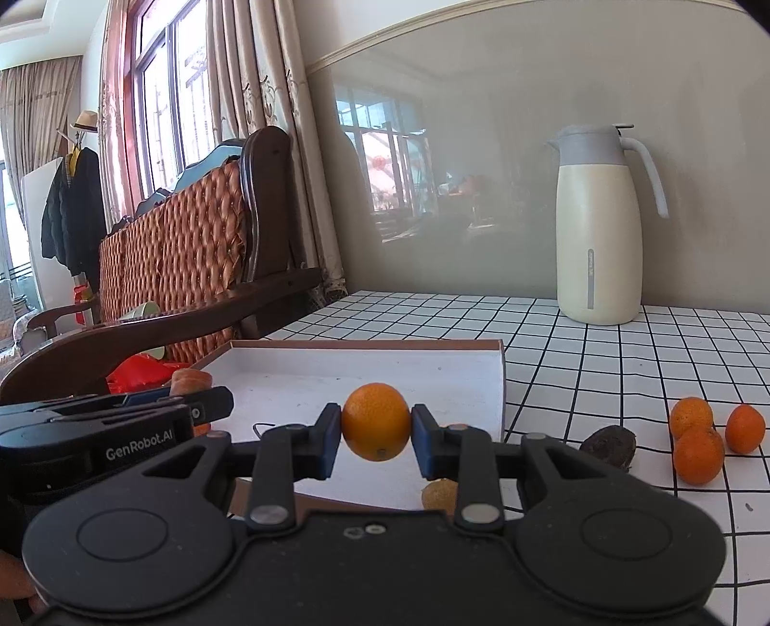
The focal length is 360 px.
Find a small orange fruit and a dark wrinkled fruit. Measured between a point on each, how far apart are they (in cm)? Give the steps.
Small orange fruit: at (375, 413), depth ≈ 13.0 cm
Dark wrinkled fruit: at (613, 444), depth ≈ 19.3 cm
Offset across the image ≈ 16.5 cm
Depth offset = 19.3 - 13.0 = 6.3 cm
Distance = √(offset across the image² + depth offset²) = √(16.5² + 6.3²) = 17.7 cm
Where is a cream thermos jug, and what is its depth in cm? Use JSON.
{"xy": [597, 205], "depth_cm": 37.6}
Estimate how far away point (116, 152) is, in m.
1.41
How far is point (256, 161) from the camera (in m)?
0.66
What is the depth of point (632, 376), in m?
0.30
